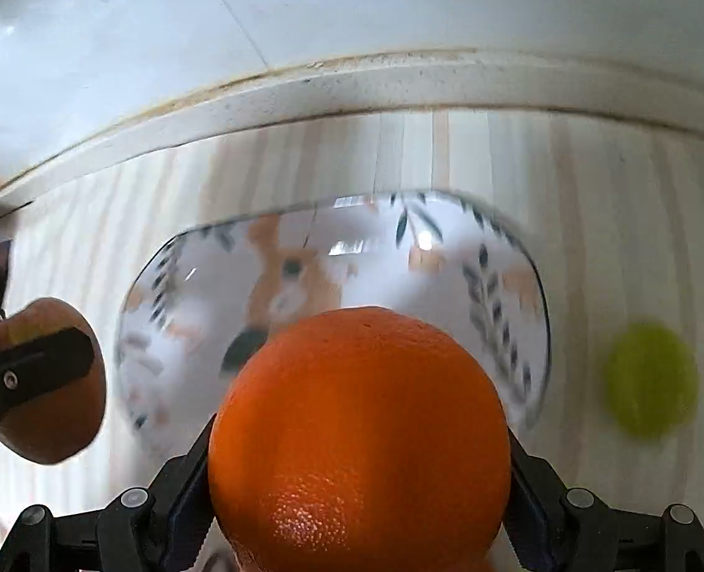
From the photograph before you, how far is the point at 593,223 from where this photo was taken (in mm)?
200

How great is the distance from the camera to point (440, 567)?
6.4 cm

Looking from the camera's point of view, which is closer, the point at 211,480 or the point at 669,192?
the point at 211,480

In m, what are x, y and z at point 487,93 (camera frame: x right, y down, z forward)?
(0.094, -0.137, 0.237)

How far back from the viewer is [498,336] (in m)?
0.190

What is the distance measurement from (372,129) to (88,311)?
28.9 centimetres

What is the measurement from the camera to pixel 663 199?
0.621 ft

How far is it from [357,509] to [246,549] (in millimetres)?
30

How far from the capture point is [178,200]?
29.5 centimetres

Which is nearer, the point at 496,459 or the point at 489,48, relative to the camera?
the point at 496,459

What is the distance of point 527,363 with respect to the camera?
0.179 metres

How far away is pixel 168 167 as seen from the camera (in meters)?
0.313

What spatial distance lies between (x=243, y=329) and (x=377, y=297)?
86 mm

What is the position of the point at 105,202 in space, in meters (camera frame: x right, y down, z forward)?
(-0.250, -0.090, 0.331)

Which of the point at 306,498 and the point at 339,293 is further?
the point at 339,293

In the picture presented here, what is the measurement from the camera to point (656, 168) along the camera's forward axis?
19.6 centimetres

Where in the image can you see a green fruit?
[649, 388]

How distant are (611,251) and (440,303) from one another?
111 mm
